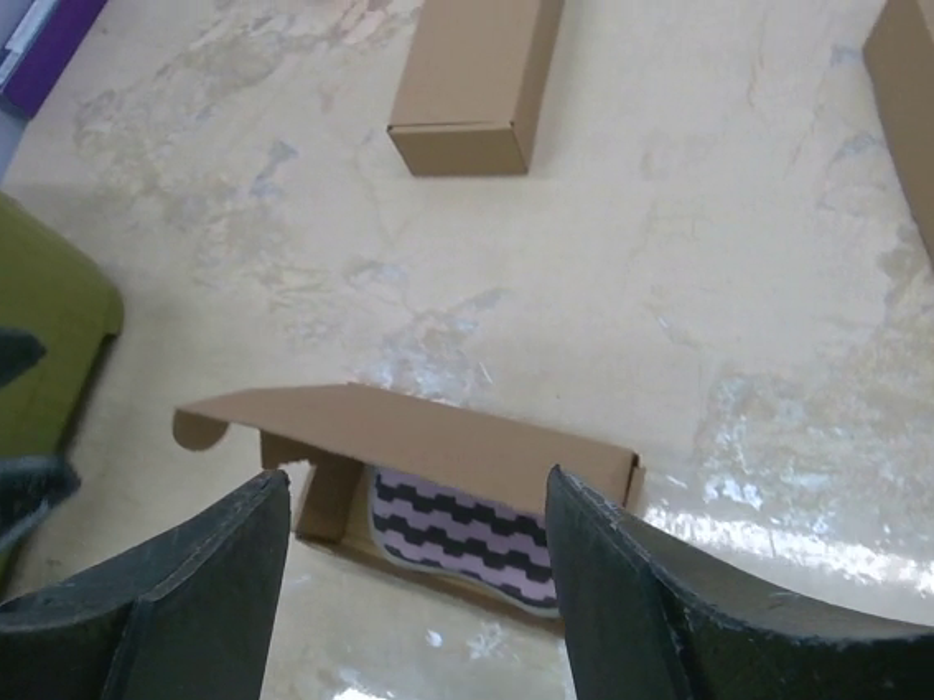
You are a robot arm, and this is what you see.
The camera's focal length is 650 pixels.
Looking at the image, how far left or right of the fingertips is the paper box at (898,50)?
(a) left 27.4 cm
(b) right 27.4 cm
(b) right 27.4 cm
The paper box at (898,50): how far in front of the fingers, along the direction the hand points?
(a) 30.8 cm
(b) 109.0 cm
(c) 58.0 cm
(a) 30.8 cm
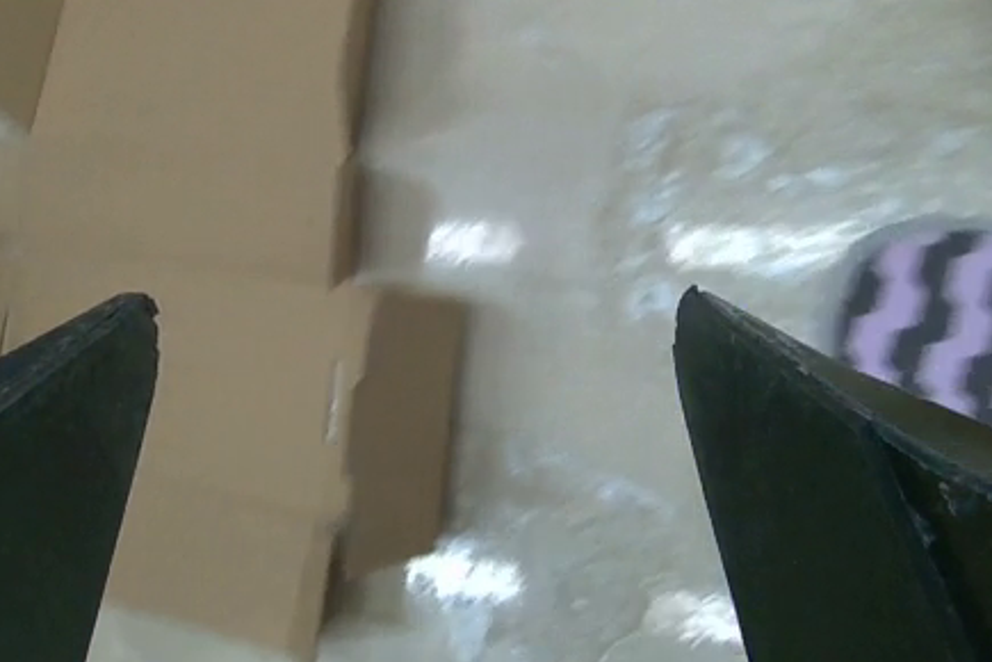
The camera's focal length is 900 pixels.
Looking at the image, how far left or right of the fingertips is the paper box at (293,473)?
(a) right 4.7 cm
(b) left 4.7 cm
(b) left 4.7 cm
The paper box at (293,473): how far in front of the fingers, along the direction the hand points?
(a) 12.6 cm
(b) 4.1 cm
(c) 8.6 cm
(d) 5.9 cm
(d) 5.9 cm
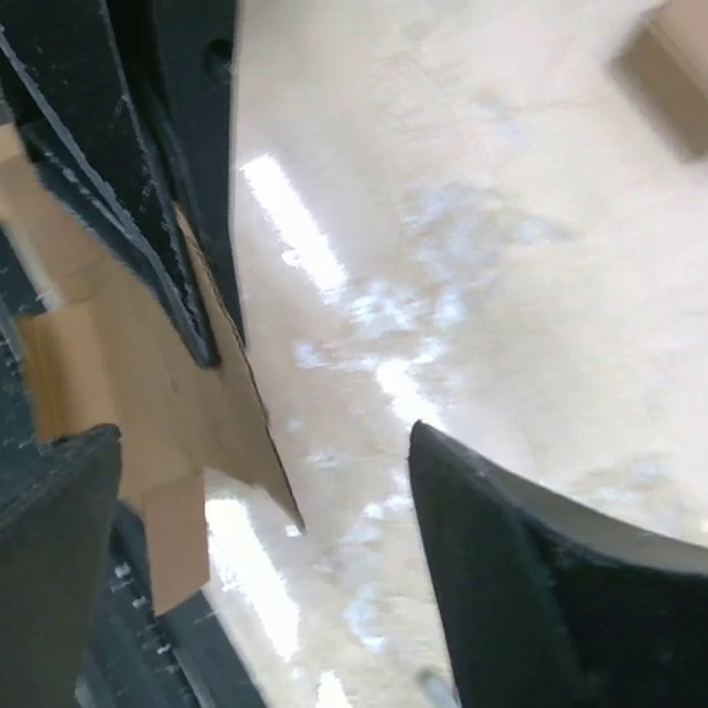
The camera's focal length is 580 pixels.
Looking at the image, how far left or right of the fingertips is the box at (674,59)?
(a) right 24.9 cm
(b) left 24.9 cm
(a) right 24.9 cm
The box at (674,59): how far in front of the fingers, along the direction the hand points?
(a) 28.4 cm
(b) 19.9 cm
(c) 9.8 cm
(d) 14.0 cm
(a) 28.4 cm
